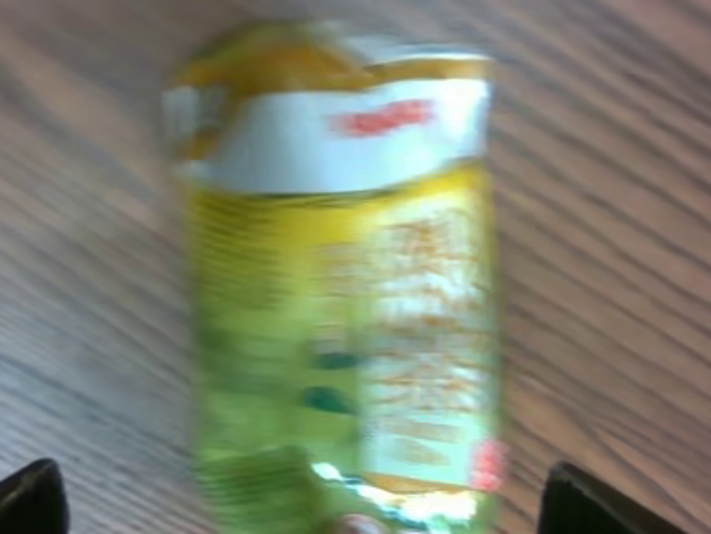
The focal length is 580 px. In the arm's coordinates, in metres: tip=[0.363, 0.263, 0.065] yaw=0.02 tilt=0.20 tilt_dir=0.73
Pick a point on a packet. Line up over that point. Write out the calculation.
Packet: at (327, 114)
Going straight down, the gripper lands at: (263, 330)
Error right in the image ≈ 0.013 m
Error up in the image ≈ 0.059 m
Image right, in the arm's axes = (cos(yaw), sin(yaw)) = (cos(0.02), sin(0.02)) = (1.000, 0.020)
Image up, in the arm's axes = (-sin(yaw), cos(yaw)) = (-0.020, 1.000)
Move = error right × image right + error up × image up = 0.013 × (1.000, 0.020) + 0.059 × (-0.020, 1.000) = (0.012, 0.059) m
Target = tip + move = (0.363, 0.263) + (0.012, 0.059) = (0.375, 0.322) m
Distance to move = √(0.012² + 0.059²) = 0.060 m
Lined up before moving (within 0.02 m)? 0.060 ≥ 0.02, so no
